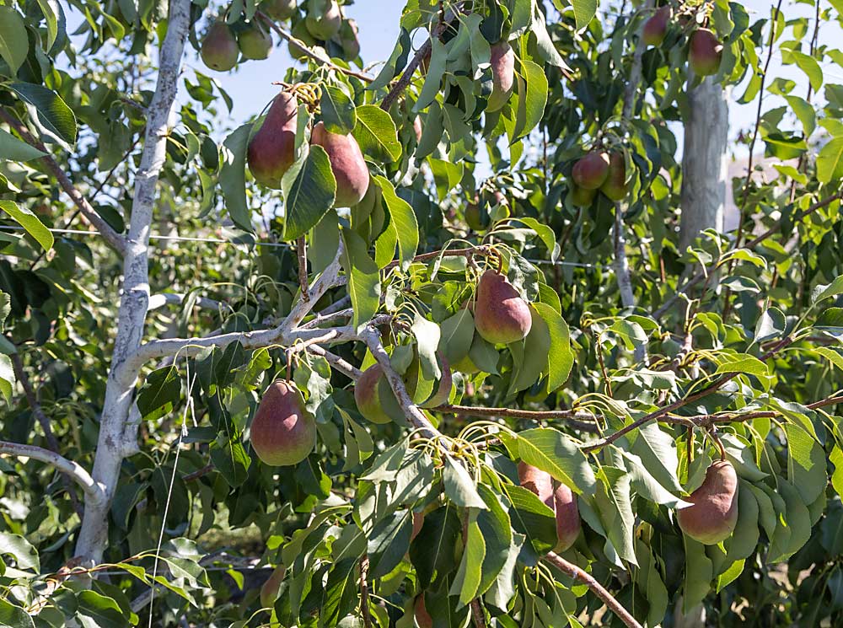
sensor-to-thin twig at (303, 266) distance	138 centimetres.
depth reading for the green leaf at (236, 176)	116 centimetres.
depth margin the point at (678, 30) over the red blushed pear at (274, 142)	88 centimetres.
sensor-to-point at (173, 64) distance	179 centimetres.
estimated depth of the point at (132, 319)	173 centimetres.
